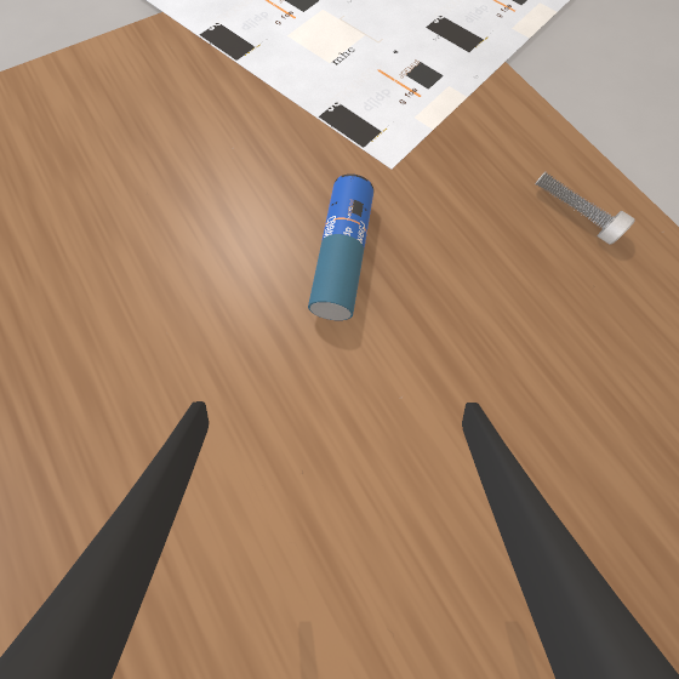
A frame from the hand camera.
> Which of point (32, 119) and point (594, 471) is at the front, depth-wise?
Point (594, 471).
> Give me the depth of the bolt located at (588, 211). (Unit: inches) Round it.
Roughly 8 inches.
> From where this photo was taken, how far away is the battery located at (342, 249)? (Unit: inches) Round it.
Roughly 7 inches.
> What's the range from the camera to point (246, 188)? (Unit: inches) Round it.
Roughly 8 inches.
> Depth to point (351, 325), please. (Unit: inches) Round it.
Roughly 7 inches.
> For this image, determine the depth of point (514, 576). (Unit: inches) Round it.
Roughly 6 inches.
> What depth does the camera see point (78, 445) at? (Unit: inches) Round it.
Roughly 7 inches.
